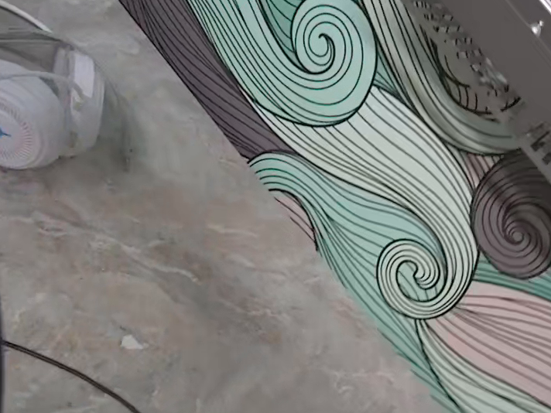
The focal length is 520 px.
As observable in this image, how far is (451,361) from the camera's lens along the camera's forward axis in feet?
2.229

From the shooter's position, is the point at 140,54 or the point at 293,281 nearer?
the point at 293,281

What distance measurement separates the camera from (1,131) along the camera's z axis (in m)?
0.520

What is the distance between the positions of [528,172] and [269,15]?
0.385 meters

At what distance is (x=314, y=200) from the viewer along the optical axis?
758 millimetres

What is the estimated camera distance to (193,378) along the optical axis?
1.704ft

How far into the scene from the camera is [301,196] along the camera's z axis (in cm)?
77.0

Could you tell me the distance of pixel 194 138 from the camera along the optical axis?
2.463 feet

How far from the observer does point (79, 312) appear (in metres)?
0.504

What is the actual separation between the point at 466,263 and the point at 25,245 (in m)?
0.494

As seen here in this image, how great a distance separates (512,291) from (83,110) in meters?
0.516

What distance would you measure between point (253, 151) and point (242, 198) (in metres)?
0.099

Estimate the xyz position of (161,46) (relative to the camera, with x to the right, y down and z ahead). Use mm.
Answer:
(-167, -222, 857)

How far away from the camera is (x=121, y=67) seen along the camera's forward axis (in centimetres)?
75.9

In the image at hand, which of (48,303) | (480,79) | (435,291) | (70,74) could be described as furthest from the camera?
(435,291)

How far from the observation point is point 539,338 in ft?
1.977

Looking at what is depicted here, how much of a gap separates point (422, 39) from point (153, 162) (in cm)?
35.1

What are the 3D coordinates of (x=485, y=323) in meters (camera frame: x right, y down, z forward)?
(0.274, 0.143, 0.640)

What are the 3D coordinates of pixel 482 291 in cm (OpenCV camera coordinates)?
(26.6, 10.3, 63.6)

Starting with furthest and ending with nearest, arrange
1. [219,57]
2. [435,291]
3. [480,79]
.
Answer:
[219,57], [435,291], [480,79]

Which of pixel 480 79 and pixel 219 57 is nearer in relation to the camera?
pixel 480 79

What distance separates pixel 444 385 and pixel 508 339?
0.118 meters

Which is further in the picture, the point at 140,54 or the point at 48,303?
the point at 140,54
